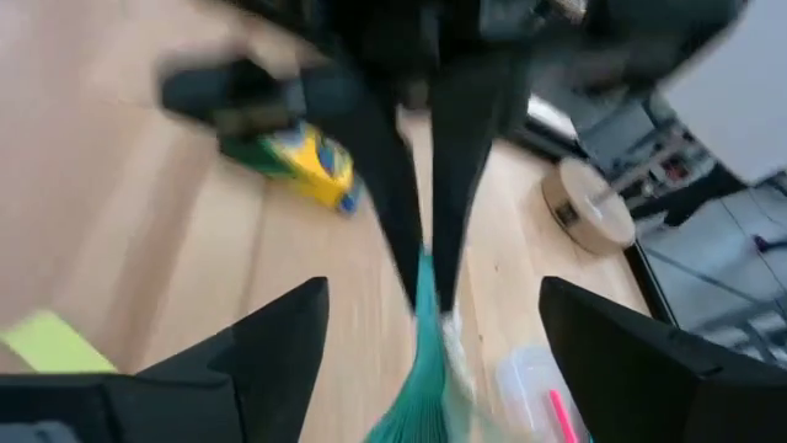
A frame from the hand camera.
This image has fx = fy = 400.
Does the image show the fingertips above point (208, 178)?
Nope.
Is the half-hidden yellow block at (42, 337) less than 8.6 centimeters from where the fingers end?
Nope.
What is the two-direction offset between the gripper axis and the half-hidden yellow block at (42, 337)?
Left 17.5 centimeters and down 5.8 centimeters.
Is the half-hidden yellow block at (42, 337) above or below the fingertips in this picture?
Below.
